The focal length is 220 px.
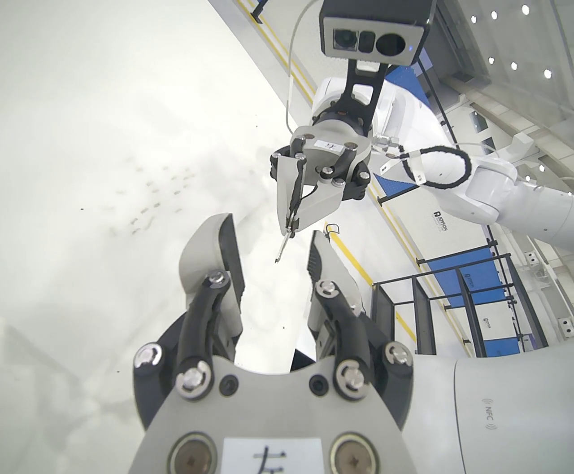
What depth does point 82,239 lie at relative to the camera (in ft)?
0.555

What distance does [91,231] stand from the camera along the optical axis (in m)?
0.175

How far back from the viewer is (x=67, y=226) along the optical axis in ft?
0.537

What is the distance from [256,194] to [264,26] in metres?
3.107

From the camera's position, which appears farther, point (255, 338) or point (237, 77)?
point (237, 77)

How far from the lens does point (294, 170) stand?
0.169 meters

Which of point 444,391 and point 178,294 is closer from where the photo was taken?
point 178,294

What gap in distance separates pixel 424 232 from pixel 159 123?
4.221 m

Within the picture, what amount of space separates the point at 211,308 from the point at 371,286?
2439 mm

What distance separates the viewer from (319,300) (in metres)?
0.085

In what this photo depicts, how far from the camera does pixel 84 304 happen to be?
159mm

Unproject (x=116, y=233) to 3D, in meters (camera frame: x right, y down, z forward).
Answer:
(-0.147, -0.003, 0.189)

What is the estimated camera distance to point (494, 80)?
11.744ft

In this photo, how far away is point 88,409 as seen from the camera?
5.61 inches

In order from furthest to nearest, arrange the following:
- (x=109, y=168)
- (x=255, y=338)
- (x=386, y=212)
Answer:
(x=386, y=212), (x=255, y=338), (x=109, y=168)

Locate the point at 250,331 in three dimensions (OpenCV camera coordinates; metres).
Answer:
(-0.036, 0.120, 0.271)

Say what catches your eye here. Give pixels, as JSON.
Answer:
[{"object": "thin metal key", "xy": [283, 246]}]

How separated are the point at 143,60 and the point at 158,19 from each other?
0.114 meters
